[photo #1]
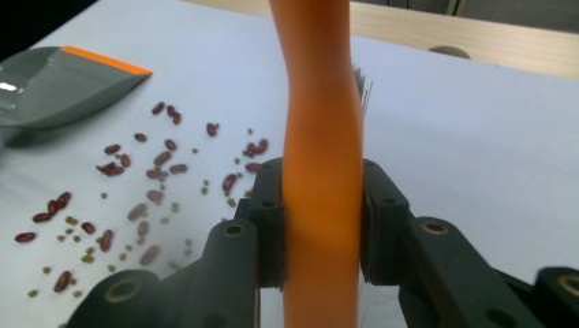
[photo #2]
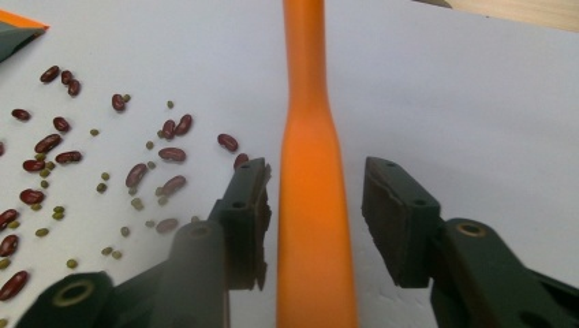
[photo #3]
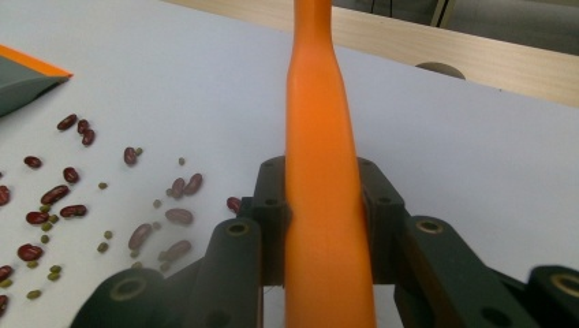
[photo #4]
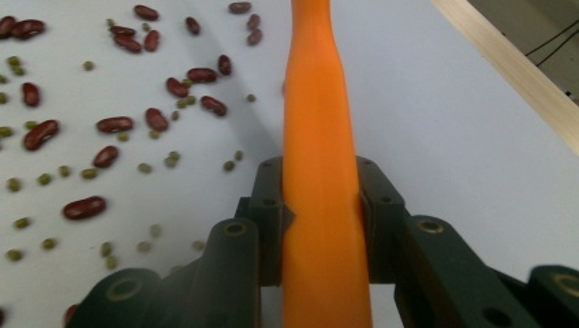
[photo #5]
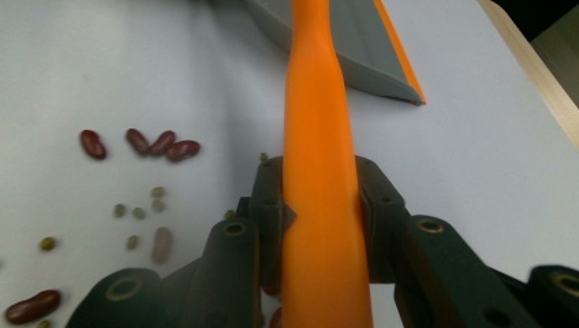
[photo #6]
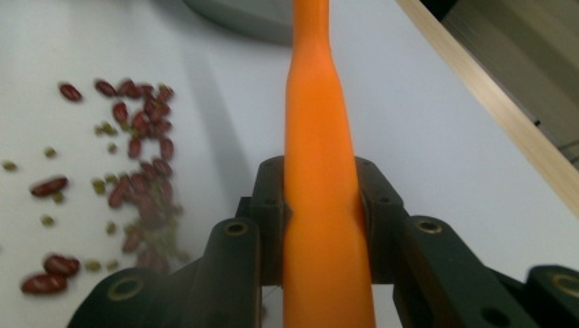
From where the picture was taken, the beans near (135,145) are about 17.2 cm away.
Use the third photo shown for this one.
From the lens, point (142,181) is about 20.2 cm away.
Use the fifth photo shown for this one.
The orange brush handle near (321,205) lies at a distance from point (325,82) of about 3.5 cm.
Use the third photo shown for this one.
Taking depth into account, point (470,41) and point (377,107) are 15.8 cm apart.
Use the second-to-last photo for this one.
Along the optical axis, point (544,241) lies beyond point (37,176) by 6.2 cm.
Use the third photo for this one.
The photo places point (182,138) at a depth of 22.2 cm.
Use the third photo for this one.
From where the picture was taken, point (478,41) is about 29.6 cm away.
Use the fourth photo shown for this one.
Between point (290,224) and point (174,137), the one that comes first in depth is point (290,224).
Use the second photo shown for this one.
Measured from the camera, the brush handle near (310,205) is 7.8 cm away.
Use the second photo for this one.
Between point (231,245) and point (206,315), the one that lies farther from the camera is point (231,245).
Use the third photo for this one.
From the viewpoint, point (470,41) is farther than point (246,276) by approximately 24.1 cm.
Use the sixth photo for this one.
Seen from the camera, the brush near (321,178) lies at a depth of 8.2 cm.
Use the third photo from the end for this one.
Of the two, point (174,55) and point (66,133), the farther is point (174,55).
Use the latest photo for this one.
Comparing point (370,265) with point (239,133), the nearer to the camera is point (370,265).
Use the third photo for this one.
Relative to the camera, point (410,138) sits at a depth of 20.5 cm.
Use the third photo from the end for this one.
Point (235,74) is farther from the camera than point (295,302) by 11.1 cm.
